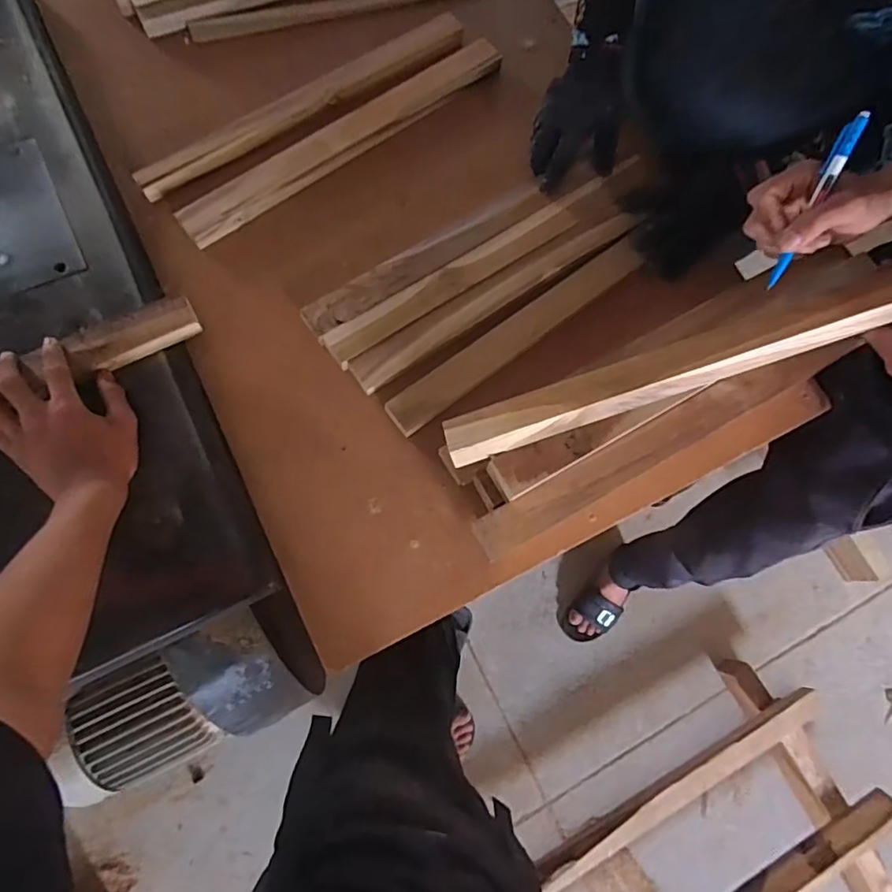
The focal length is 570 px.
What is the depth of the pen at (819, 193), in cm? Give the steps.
Edge pixels: (865, 111), (767, 289)
True span across the view ≈ 16.7 cm
Apparent span = sqrt((865 - 767)^2 + (289 - 111)^2) = 203 px
Distance from the camera = focal length * true span / apparent span = 570 * 16.7 / 203 = 46.9 cm
